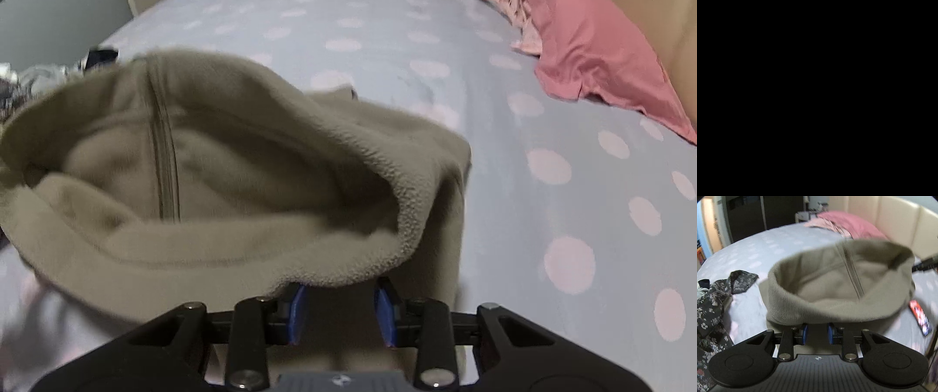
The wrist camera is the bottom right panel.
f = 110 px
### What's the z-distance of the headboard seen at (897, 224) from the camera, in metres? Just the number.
0.721

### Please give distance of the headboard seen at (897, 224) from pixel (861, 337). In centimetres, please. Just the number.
123.2

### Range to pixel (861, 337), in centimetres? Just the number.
8.8

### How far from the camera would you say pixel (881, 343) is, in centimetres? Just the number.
7.4

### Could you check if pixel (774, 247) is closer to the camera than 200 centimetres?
Yes

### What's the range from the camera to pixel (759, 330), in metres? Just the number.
0.274

